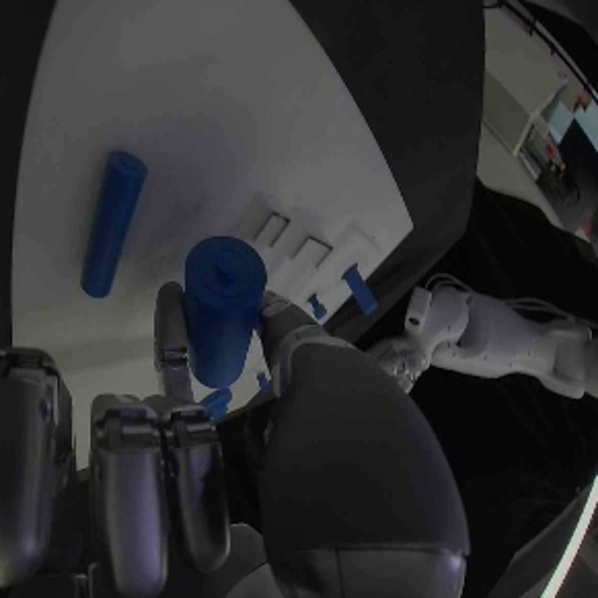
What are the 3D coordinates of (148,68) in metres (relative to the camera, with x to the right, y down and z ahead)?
(-0.044, -0.063, 0.072)

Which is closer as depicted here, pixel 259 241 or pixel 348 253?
pixel 259 241

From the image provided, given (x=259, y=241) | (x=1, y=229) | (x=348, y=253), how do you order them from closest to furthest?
(x=1, y=229)
(x=259, y=241)
(x=348, y=253)

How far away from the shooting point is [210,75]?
0.089 metres

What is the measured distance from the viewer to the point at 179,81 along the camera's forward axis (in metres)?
0.082

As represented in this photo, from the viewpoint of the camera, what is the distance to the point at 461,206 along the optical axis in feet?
1.566

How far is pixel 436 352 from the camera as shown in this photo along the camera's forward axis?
0.454 meters

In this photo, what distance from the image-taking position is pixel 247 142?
0.121 meters

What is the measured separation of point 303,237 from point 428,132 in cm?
14.6

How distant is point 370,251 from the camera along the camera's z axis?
12.09 inches

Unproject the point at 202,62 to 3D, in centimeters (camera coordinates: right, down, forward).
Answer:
(-2.9, -6.9, 8.4)

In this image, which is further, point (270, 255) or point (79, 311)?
point (270, 255)

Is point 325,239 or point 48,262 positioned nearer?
point 48,262

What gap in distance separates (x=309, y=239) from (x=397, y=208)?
6.13 inches

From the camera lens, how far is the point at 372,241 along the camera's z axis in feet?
0.990

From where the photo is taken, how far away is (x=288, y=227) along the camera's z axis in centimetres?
16.4

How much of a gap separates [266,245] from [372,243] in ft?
0.550

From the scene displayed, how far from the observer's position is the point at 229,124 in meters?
0.108

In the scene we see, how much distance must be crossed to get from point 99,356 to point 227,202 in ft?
0.363

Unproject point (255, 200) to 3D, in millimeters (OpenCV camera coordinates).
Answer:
(-22, -44, 151)

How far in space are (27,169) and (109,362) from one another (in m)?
0.124

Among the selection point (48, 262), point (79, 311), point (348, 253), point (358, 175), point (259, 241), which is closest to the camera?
point (48, 262)

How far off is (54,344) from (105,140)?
96 mm
